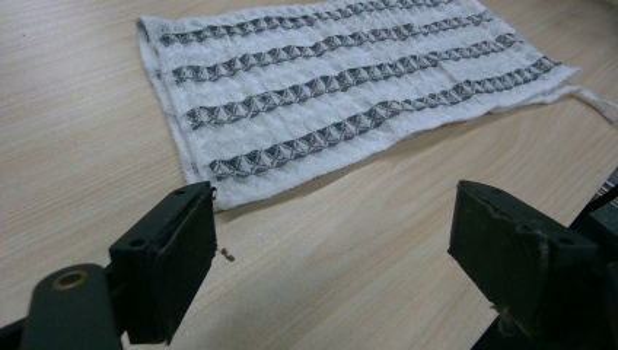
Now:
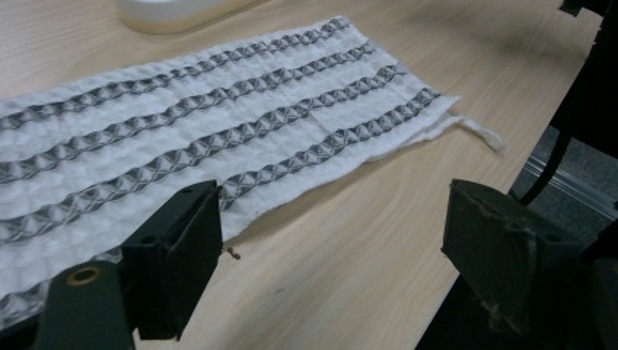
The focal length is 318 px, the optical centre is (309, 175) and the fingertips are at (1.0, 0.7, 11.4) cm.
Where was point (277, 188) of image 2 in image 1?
[421, 117]
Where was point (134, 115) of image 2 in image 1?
[290, 44]
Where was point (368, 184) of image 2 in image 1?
[491, 130]
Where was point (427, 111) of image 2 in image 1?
[546, 77]
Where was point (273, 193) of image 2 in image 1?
[418, 119]
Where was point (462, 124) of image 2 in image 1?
[578, 94]
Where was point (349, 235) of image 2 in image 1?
[478, 167]
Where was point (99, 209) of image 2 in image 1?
[273, 111]
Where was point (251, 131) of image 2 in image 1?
[389, 71]
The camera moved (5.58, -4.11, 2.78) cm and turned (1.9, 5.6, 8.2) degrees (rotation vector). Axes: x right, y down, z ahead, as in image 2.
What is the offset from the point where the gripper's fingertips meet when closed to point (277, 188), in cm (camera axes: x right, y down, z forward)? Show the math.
In image 1: (421, 117)
Lens distortion: small
Corrected for the turn = (421, 117) rotated by (-1.9, -5.6, -8.2) degrees = (378, 117)
Parallax in x = 378 - 277 = 101 px
Pixels from centre = 378 - 309 = 69 px
Depth = (focal length · move right - pixels from centre · move ahead) / parallax = (318 · 5.58 - 69 · 2.78) / 101 = (1774.44 - 191.82) / 101 = 1582.62 / 101 = 15.7 cm
Right of the camera = (x - centre x) · depth / focal length = (277 - 309) · 15.7 / 318 = -1.6 cm
Down from the camera = (y - centre y) · depth / focal length = (188 - 175) · 15.7 / 318 = 0.6 cm
From the fingertips = (right, down, depth) - fingertips = (-1.6, 0.6, 15.7) - (1.0, 0.7, 11.4) = (-2.6, -0.1, 4.3) cm
Between the fingers? no
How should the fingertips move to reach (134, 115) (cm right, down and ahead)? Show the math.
In image 1: (290, 44)
Lens distortion: small
Corrected for the turn = (290, 44) rotated by (-1.9, -5.6, -8.2) degrees = (241, 61)
Parallax in x = 241 - 134 = 107 px
Pixels from centre = 241 - 309 = -68 px
Depth = (focal length · move right - pixels from centre · move ahead) / parallax = (318 · 5.58 - (-68) · 2.78) / 107 = (1774.44 - (-189.04)) / 107 = 1963.48 / 107 = 18.4 cm
Right of the camera = (x - centre x) · depth / focal length = (134 - 309) · 18.4 / 318 = -10.1 cm
Down from the camera = (y - centre y) · depth / focal length = (115 - 175) · 18.4 / 318 = -3.5 cm
From the fingertips = (right, down, depth) - fingertips = (-10.1, -3.5, 18.4) - (1.0, 0.7, 11.4) = (-11.1, -4.2, 7.0) cm
Between the fingers? no
